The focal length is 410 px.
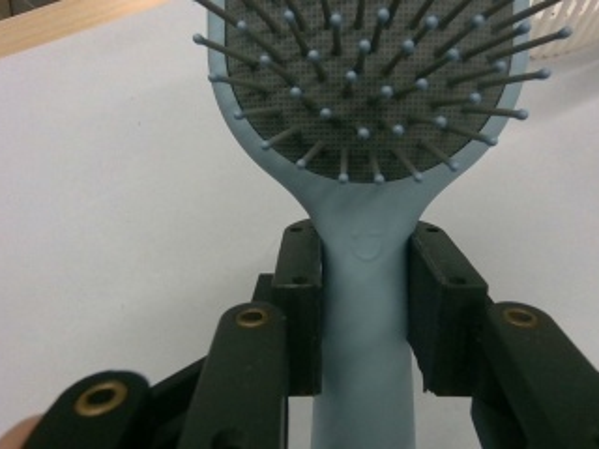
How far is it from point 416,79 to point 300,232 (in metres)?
0.044

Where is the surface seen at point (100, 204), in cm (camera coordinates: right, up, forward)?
(-11.0, 1.1, 23.2)

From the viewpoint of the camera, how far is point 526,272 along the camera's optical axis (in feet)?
0.603

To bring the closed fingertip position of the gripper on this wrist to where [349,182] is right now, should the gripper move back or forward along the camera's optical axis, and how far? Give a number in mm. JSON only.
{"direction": "back", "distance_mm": 26}

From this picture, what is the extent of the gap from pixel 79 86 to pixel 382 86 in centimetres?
27.2

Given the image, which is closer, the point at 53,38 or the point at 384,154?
the point at 384,154

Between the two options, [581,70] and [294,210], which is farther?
[581,70]

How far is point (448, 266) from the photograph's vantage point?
0.260 feet

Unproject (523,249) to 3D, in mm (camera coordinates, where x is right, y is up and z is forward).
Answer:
(109, -12, 189)

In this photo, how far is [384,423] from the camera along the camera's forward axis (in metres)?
0.086

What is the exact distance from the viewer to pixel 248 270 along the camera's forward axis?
20.1 centimetres

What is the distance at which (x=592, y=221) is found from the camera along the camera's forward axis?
0.192 m

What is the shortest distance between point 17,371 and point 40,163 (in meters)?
0.124

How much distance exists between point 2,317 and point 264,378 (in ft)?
0.672

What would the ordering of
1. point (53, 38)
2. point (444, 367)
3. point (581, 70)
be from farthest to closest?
point (53, 38)
point (581, 70)
point (444, 367)

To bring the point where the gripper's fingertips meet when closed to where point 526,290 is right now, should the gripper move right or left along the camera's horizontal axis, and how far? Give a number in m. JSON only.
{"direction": "right", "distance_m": 0.087}

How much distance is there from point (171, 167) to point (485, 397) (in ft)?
0.690

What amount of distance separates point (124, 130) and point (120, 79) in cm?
5.0

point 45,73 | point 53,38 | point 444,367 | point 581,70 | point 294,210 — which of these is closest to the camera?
point 444,367

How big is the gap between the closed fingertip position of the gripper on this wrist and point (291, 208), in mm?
107

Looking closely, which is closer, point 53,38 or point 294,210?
point 294,210

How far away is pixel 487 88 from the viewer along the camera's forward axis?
0.080m

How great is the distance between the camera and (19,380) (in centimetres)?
18.9

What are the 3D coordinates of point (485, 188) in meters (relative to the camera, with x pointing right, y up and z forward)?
(0.099, 0.019, 0.209)

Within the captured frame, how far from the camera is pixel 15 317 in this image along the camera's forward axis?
0.672ft

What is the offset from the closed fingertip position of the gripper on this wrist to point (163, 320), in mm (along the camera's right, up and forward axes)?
(-81, -37, 81)

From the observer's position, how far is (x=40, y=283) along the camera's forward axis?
212 millimetres
